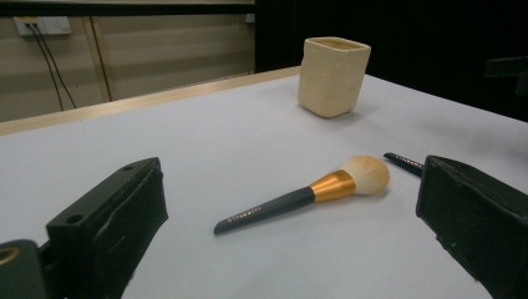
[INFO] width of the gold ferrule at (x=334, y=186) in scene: 2.4 centimetres
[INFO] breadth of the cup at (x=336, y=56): 9.7 centimetres
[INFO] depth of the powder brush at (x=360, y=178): 27.1 centimetres
